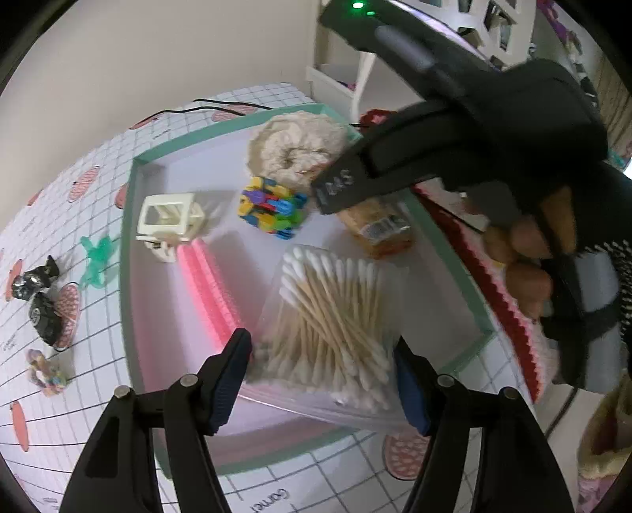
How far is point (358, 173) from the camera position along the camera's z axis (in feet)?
0.26

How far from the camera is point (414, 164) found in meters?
0.06

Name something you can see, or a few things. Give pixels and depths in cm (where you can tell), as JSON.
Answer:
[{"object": "multicoloured block toy", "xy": [273, 207], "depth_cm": 15.6}, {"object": "green hair clip", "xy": [99, 257]}, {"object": "cream lace cap", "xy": [296, 146]}, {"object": "shallow mint-rimmed white box", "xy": [130, 221], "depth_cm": 16.4}, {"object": "wrapped biscuit packet", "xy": [375, 229], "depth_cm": 16.1}]

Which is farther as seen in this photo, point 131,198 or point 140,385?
point 131,198

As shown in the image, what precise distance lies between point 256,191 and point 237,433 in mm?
159

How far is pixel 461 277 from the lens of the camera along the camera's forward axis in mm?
165

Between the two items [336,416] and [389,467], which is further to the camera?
[389,467]

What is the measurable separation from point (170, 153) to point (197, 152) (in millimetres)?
33

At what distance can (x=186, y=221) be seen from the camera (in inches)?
6.12

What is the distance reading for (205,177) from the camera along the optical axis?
21.1cm

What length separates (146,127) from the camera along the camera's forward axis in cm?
27.3

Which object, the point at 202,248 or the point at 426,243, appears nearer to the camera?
the point at 202,248

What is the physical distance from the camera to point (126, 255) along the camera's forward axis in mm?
146

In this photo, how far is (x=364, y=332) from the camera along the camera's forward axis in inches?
4.00

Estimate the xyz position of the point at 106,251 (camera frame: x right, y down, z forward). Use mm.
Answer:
(-195, -19, 166)

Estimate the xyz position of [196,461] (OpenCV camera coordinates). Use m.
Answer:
(-0.028, 0.046, 0.040)

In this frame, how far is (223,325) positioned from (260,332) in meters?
0.03

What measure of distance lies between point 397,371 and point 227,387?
0.225 feet
